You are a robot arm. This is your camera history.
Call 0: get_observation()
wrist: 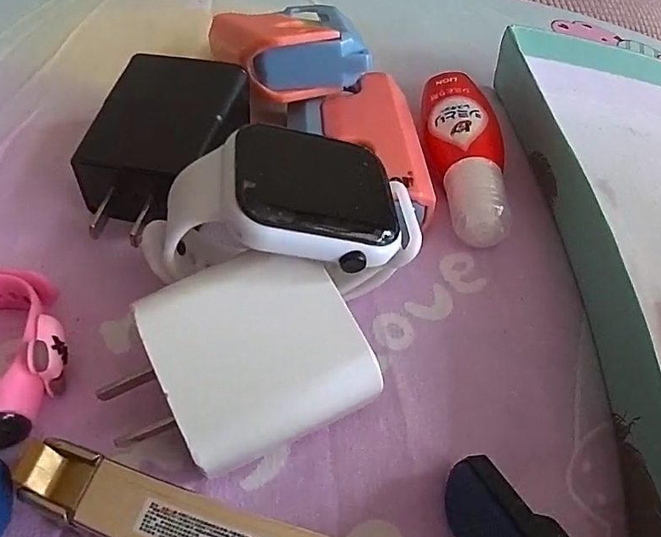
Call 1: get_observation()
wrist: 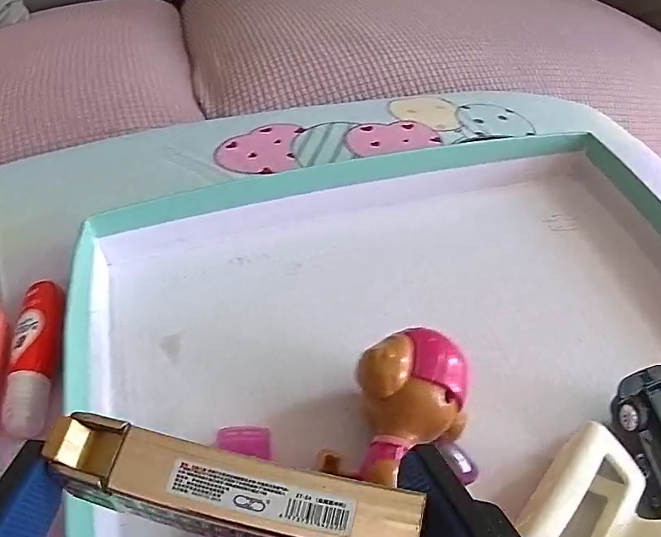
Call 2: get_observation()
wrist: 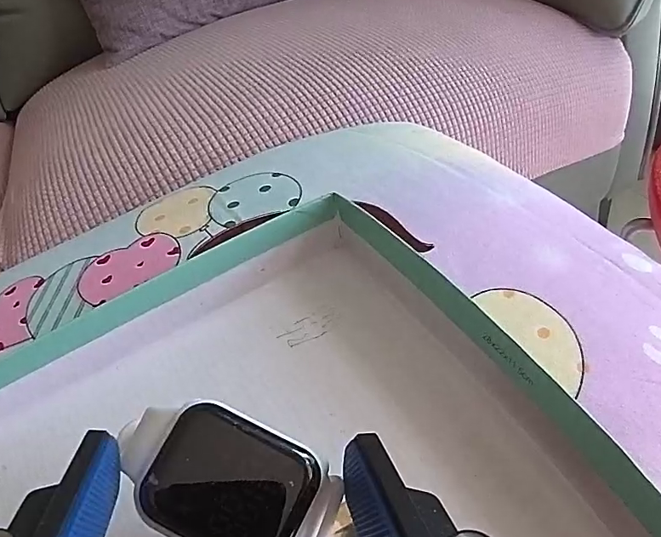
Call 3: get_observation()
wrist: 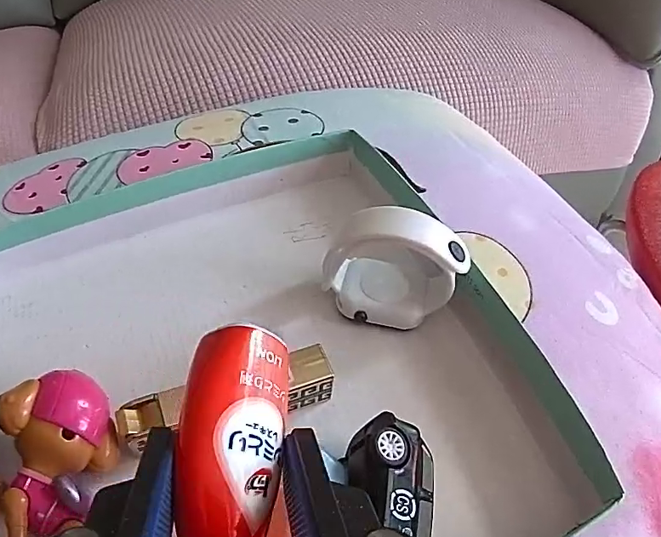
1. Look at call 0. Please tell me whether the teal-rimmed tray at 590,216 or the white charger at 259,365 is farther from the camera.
It would be the teal-rimmed tray.
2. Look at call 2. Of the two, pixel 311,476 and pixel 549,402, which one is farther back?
That would be pixel 549,402.
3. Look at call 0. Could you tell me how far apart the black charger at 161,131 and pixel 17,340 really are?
About 2.8 inches.
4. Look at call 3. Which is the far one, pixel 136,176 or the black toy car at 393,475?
Pixel 136,176 is the more distant one.
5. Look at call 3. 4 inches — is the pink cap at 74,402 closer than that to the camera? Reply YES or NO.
NO
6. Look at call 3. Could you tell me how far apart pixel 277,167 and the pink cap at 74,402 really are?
That's roughly 6.8 inches.
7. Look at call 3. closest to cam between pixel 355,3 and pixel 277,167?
Pretty sure it's pixel 277,167.
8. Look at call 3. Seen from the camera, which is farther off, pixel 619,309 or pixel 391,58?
Pixel 391,58 is further away.
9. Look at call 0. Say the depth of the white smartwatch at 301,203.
That's 4.1 inches.
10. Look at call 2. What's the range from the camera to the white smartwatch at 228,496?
4.1 inches or so.
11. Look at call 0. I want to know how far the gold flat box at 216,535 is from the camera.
It's 3.3 inches away.
